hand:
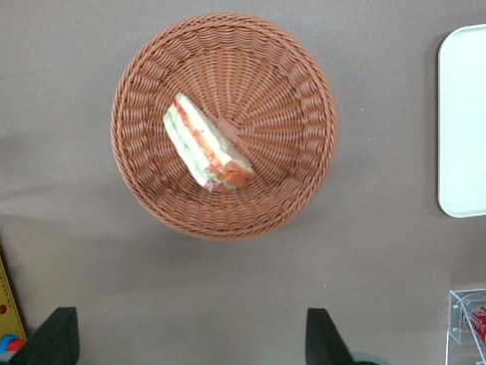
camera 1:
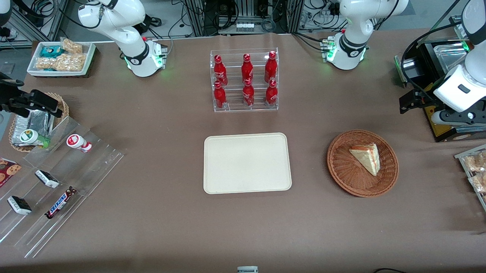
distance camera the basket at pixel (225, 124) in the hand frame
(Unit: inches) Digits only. 21.3
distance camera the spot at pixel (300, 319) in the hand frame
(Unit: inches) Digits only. 24.7
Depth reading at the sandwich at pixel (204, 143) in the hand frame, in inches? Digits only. 18.0
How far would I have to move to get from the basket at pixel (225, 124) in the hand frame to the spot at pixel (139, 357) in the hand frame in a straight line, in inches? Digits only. 16.3
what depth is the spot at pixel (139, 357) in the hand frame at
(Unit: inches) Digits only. 25.1
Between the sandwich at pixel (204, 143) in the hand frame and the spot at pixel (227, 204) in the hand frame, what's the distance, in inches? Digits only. 5.3
